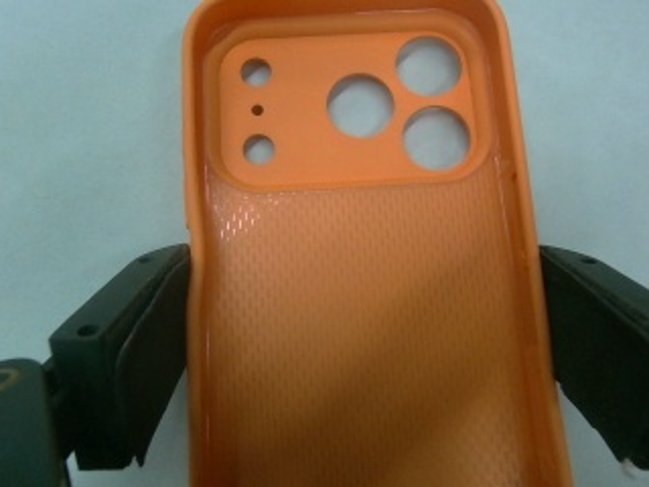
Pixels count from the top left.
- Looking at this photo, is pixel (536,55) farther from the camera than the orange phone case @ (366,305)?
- Yep
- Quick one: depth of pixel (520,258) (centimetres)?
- 8.8 centimetres
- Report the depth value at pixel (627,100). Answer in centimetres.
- 11.6 centimetres
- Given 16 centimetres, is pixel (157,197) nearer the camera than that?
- Yep
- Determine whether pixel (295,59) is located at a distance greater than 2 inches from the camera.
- Yep
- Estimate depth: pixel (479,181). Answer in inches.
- 3.6 inches
